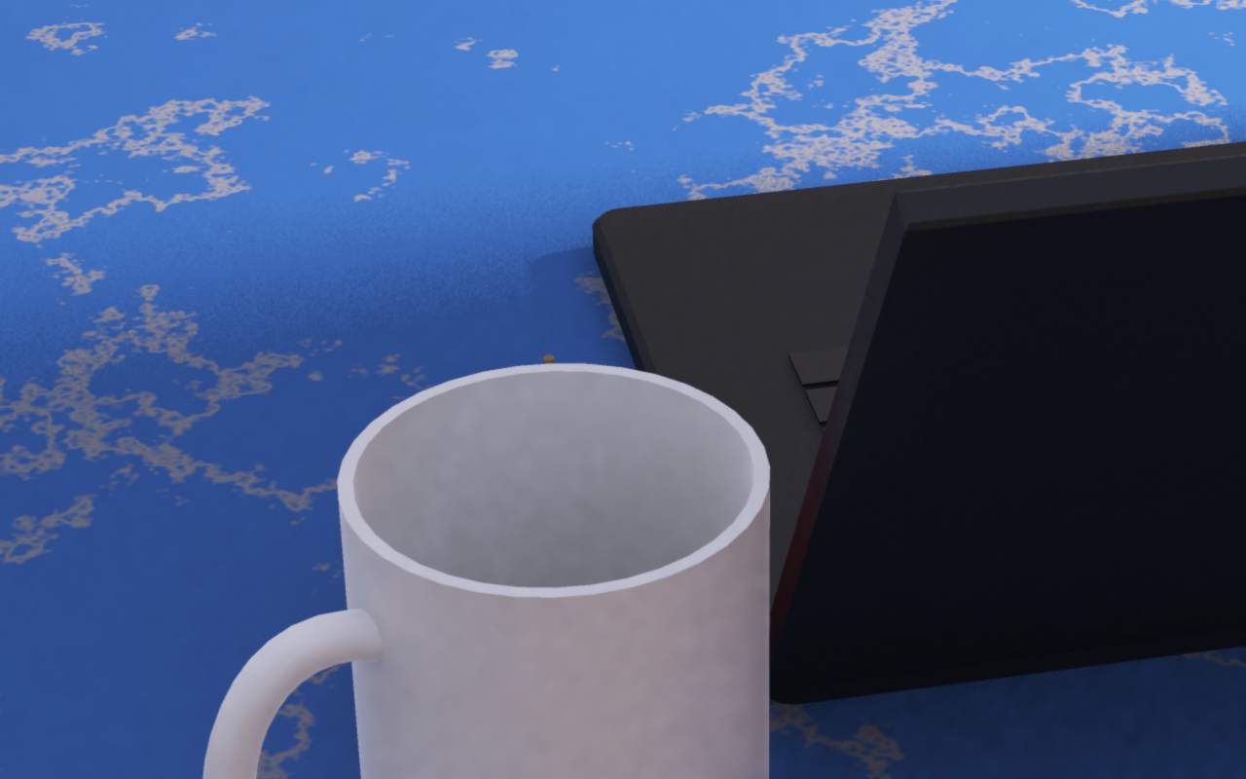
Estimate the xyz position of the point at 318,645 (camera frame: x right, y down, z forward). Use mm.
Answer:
(-56, 47, 592)

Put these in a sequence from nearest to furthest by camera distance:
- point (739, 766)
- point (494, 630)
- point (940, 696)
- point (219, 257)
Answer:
point (494, 630), point (739, 766), point (940, 696), point (219, 257)

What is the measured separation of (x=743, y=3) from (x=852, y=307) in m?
0.228

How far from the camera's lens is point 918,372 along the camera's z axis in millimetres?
591

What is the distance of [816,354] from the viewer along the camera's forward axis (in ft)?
2.759

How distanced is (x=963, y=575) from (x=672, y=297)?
207 millimetres

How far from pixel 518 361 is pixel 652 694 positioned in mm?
286

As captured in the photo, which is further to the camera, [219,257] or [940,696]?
[219,257]

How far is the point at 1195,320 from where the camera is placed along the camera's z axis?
0.591 metres

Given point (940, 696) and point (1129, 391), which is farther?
point (940, 696)

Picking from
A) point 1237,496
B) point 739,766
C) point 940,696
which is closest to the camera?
point 739,766

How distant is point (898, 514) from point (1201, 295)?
9.3cm

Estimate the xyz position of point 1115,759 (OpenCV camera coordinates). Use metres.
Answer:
(0.110, 0.082, 0.712)

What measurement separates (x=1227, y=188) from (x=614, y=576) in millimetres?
174

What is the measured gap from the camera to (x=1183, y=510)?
26.43 inches

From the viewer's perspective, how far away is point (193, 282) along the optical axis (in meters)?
0.909

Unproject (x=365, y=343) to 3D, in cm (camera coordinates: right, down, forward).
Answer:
(-7.1, -1.3, 87.7)

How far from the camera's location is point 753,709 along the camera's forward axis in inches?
24.30

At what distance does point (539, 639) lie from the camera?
0.579 m

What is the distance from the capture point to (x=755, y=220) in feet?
2.979

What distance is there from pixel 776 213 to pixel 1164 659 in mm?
218

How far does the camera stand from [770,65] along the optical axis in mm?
1023
